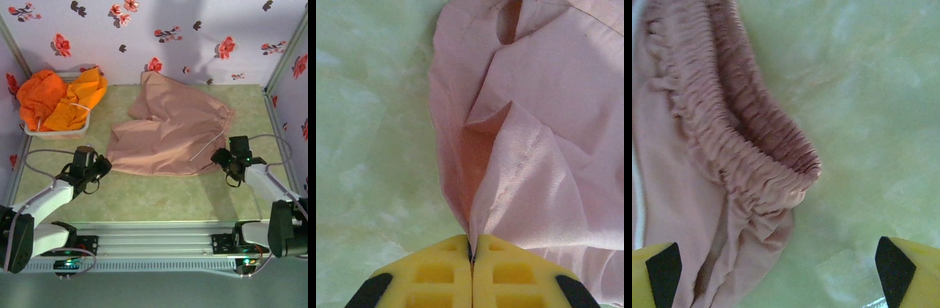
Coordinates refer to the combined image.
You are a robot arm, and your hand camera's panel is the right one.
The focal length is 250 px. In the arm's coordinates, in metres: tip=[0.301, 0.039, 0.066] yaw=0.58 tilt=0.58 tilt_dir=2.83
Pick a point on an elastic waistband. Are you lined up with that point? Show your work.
Elastic waistband: at (752, 174)
Going straight down, the gripper lands at: (813, 219)
Error right in the picture ≈ -0.018 m
Error up in the picture ≈ 0.029 m
Picture right, in the arm's axes = (cos(yaw), sin(yaw)) = (cos(0.58), sin(0.58)) = (0.836, 0.548)
Picture up, in the arm's axes = (-sin(yaw), cos(yaw)) = (-0.548, 0.836)
Move = error right · picture right + error up · picture up = -0.018 · (0.836, 0.548) + 0.029 · (-0.548, 0.836) = (-0.031, 0.014) m
Goal = tip + move = (0.301, 0.039) + (-0.031, 0.014) = (0.270, 0.053) m
Length of the move = √((-0.031)² + 0.014²) = 0.034 m
Lined up (within 0.02 m)? 0.034 ≥ 0.02, so no
